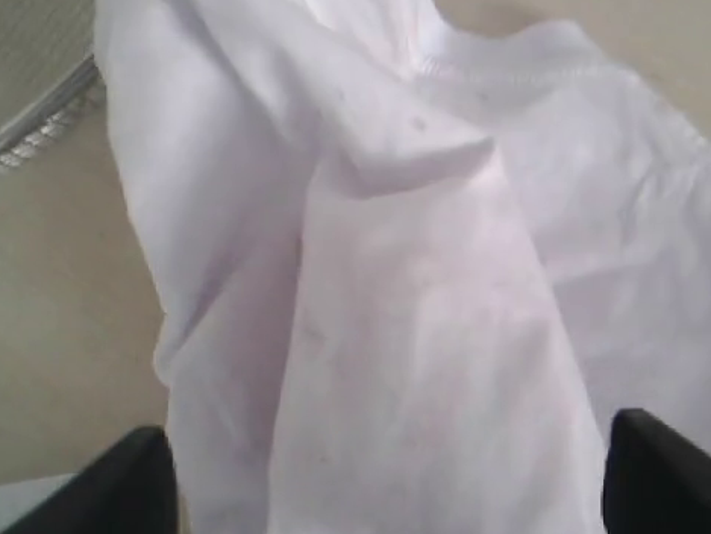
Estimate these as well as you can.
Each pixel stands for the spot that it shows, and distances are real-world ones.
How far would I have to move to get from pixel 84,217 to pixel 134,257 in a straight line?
roughly 2.9 cm
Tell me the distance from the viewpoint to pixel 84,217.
29.7 cm or so.
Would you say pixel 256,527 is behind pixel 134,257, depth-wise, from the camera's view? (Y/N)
N
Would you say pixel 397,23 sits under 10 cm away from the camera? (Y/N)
N
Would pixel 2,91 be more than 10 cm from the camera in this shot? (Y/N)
Y
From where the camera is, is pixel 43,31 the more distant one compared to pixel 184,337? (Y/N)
Y
